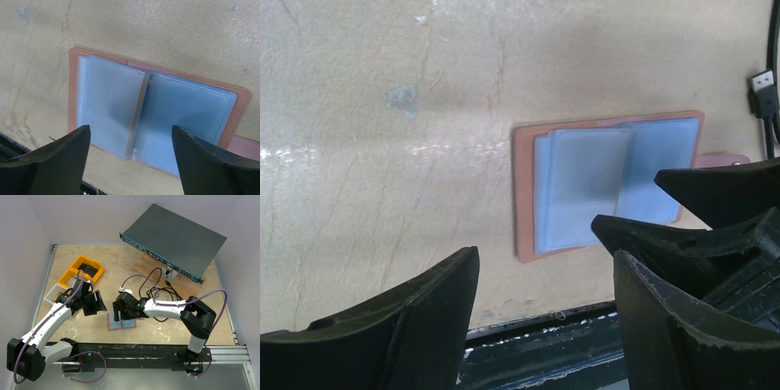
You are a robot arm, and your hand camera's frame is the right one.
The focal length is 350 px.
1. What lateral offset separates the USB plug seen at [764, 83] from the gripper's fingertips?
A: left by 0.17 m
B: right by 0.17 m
B
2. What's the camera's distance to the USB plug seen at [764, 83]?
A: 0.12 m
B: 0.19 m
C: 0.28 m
C
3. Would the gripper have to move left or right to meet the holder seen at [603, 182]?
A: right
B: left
A
